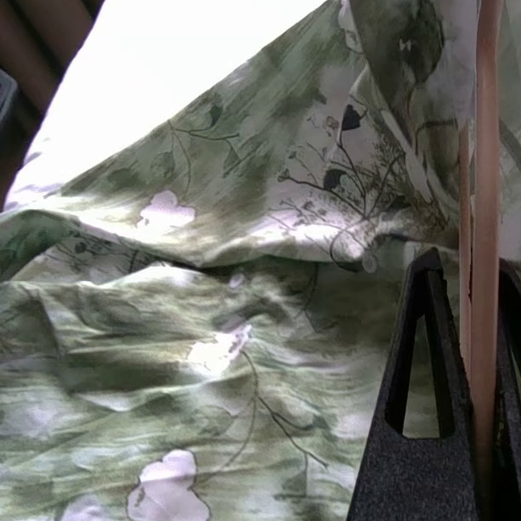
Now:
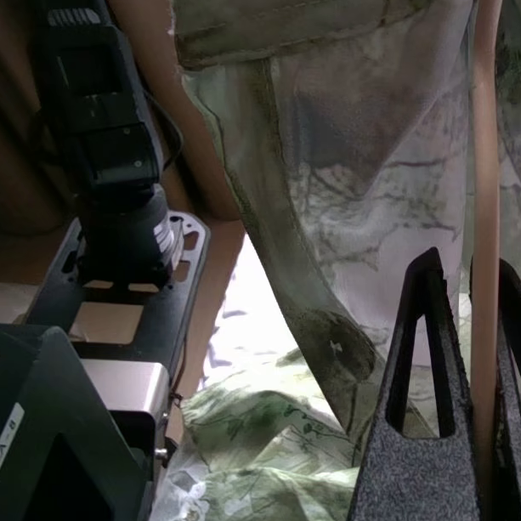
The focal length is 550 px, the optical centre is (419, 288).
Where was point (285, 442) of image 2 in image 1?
[48, 261]
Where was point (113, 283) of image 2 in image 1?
out of view
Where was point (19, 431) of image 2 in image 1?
out of view
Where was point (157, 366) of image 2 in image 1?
out of view
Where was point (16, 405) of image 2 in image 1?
out of view
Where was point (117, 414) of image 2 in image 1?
out of view
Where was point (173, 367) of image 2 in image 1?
out of view
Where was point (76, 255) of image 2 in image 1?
out of view
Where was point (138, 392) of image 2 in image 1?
out of view
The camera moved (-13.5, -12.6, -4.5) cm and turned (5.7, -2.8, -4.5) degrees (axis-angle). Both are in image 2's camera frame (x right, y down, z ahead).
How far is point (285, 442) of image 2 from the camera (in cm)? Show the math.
Same point in image 1: (48, 261)
Lens distortion: small
Corrected for the turn = (48, 261) rotated by (-5.7, 2.8, 4.5) degrees = (88, 289)
Parallax in x = 88 - 285 = -197 px
Pixels from centre = 88 - 419 = -331 px
Depth = (focal length * move right - pixels from centre * move ahead) / parallax = (550 * (-13.5) - (-331) * (-4.5)) / (-197) = (-7425 - 1489.5) / (-197) = -8914.5 / (-197) = 45.3 cm
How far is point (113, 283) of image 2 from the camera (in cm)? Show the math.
Same point in image 1: out of view, so can't triangulate
Depth by eye: about 60.4 cm
